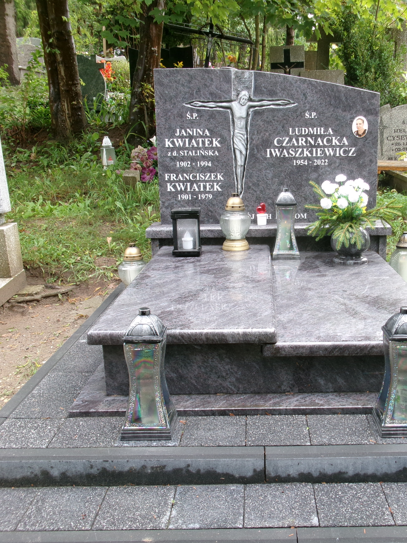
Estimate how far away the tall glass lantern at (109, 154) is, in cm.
520.0
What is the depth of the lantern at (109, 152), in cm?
520.0
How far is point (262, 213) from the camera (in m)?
3.56
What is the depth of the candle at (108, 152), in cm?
520.0
